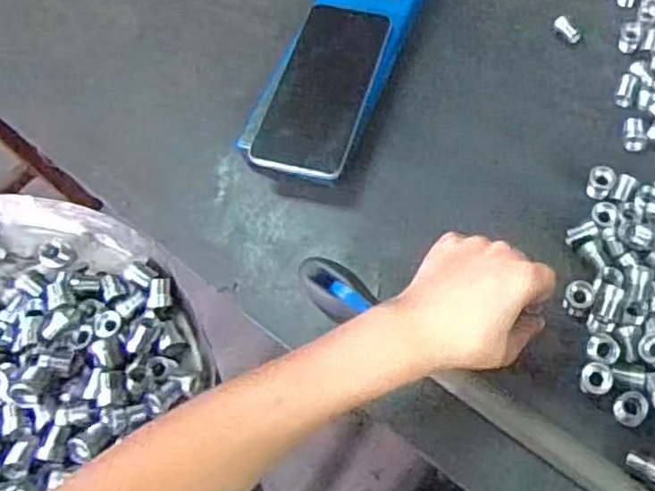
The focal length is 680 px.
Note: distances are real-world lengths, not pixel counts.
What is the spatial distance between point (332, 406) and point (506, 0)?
0.441 meters

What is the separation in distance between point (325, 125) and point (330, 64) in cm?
5.7

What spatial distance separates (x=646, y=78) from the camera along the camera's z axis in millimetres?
548

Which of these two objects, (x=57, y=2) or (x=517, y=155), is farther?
(x=57, y=2)

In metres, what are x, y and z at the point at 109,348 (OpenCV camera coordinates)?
(-0.161, 0.074, 0.575)

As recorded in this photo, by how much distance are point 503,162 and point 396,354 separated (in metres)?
0.225

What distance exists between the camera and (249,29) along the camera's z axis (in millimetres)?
647

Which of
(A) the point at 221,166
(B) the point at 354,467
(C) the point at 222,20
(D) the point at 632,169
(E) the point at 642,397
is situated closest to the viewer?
(E) the point at 642,397

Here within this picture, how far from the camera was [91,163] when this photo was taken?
24.30 inches

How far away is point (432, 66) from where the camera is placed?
593 mm

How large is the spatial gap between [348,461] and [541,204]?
24.93 inches

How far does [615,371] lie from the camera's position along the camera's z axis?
45.2cm

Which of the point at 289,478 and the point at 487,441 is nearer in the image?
the point at 487,441

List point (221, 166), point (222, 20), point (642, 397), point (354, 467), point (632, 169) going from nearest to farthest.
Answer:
point (642, 397) → point (632, 169) → point (221, 166) → point (222, 20) → point (354, 467)

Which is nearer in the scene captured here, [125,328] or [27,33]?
[125,328]

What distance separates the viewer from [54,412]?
55.2 centimetres

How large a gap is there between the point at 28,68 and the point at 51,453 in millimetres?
336

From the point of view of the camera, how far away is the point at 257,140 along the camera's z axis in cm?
55.1

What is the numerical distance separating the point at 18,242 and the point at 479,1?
470 mm

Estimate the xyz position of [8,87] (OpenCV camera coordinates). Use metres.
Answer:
(-0.277, -0.146, 0.649)

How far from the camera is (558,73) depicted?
0.584 m

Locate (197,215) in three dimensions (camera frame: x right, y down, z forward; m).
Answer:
(-0.101, -0.028, 0.582)

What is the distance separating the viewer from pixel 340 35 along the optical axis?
0.570 metres
